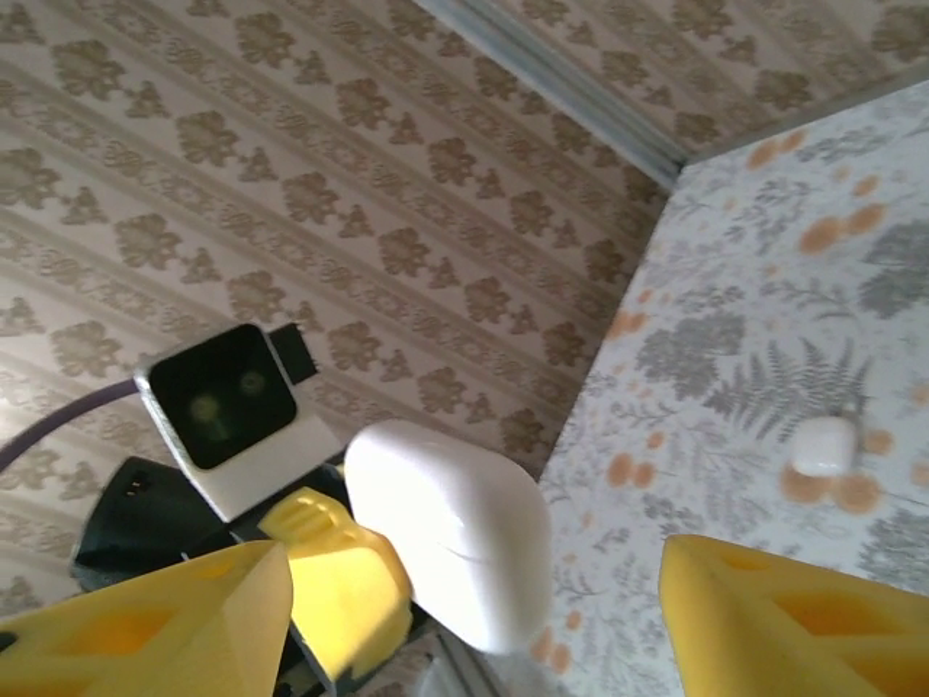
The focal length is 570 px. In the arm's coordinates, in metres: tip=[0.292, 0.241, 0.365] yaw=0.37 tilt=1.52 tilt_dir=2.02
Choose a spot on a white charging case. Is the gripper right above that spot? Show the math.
White charging case: pixel (462, 516)
Spot straight below the gripper: right of the image
Gap right in the image ≈ -0.002 m
Gap up in the image ≈ 0.011 m
Image right, in the arm's axes = (cos(yaw), sin(yaw)) = (cos(0.37), sin(0.37)) = (0.932, 0.362)
Image up, in the arm's axes = (-sin(yaw), cos(yaw)) = (-0.362, 0.932)
Move = gap right · image right + gap up · image up = -0.002 · (0.932, 0.362) + 0.011 · (-0.362, 0.932) = (-0.006, 0.010) m
New position = tip + move = (0.292, 0.241) + (-0.006, 0.010) = (0.286, 0.251) m
Distance to move = √((-0.006)² + 0.010²) = 0.012 m
Lined up (within 0.02 m)? 0.012 < 0.02, so yes
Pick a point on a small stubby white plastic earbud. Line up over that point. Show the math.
Small stubby white plastic earbud: pixel (823, 439)
Spot straight below the gripper: right of the image
Gap right in the image ≈ -0.011 m
Gap up in the image ≈ 0.255 m
Image right, in the arm's axes = (cos(yaw), sin(yaw)) = (cos(0.37), sin(0.37)) = (0.932, 0.362)
Image up, in the arm's axes = (-sin(yaw), cos(yaw)) = (-0.362, 0.932)
Move = gap right · image right + gap up · image up = -0.011 · (0.932, 0.362) + 0.255 · (-0.362, 0.932) = (-0.103, 0.234) m
New position = tip + move = (0.292, 0.241) + (-0.103, 0.234) = (0.189, 0.475) m
Distance to move = √((-0.103)² + 0.234²) = 0.256 m
Lined up before the move (within 0.02 m)? 0.256 ≥ 0.02, so no
